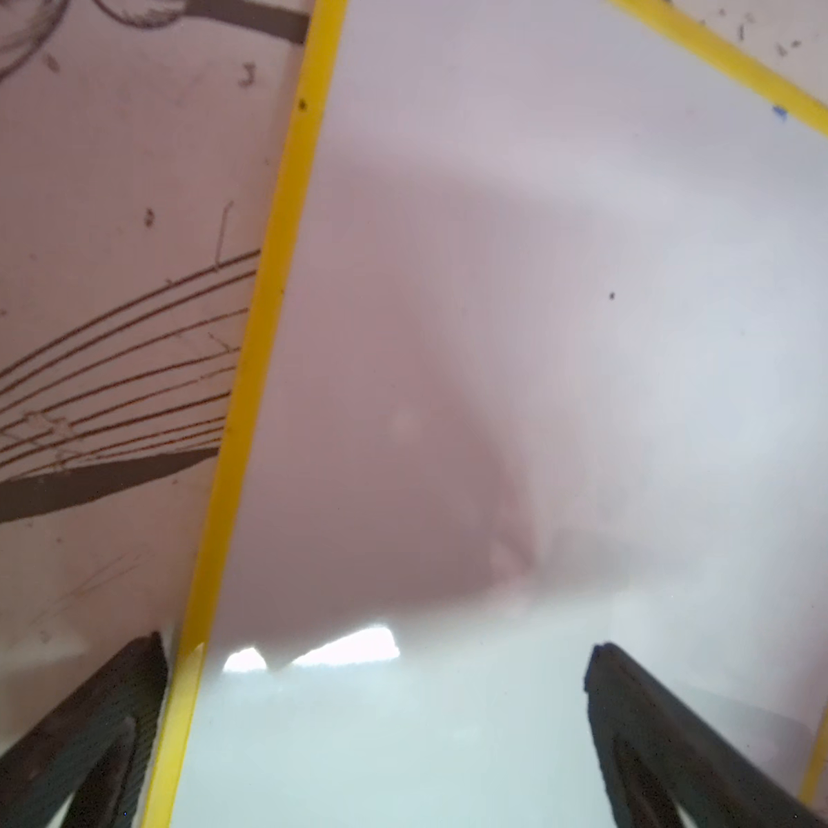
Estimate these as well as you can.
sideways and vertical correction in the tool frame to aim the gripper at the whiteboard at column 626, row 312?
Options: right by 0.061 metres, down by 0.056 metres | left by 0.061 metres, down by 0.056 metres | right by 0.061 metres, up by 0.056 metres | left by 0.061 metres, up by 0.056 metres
right by 0.061 metres, up by 0.056 metres
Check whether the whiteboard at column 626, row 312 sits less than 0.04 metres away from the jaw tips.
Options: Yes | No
No
